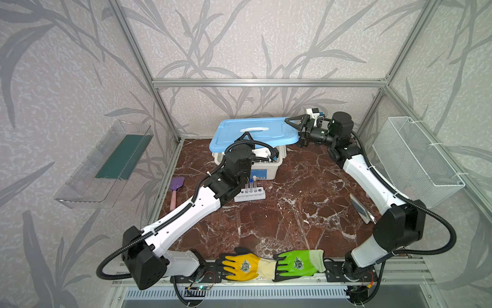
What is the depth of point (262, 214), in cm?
91.9
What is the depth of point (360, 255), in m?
0.626
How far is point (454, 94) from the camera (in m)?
0.663
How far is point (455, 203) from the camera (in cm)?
66.1
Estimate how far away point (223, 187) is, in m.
0.515
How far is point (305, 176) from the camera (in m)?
1.062
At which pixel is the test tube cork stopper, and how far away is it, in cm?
(254, 176), 86.2 cm
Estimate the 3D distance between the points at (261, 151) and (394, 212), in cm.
38.2
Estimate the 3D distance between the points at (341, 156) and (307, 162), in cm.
53.8
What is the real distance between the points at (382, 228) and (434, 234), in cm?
48.3
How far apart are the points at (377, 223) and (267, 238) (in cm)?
49.2
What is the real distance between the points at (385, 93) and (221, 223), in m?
1.055
